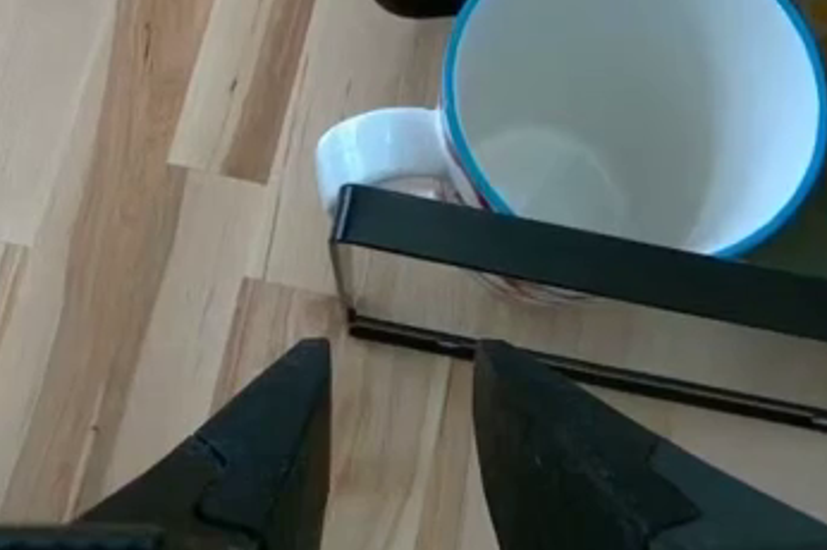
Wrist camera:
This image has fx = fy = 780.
Laterally, the blue-rimmed white mug seen at (639, 89) lies away from the gripper tips by 2.9 in right.
The axial distance from the jaws to the blue-rimmed white mug seen at (639, 89) is 4.9 in.
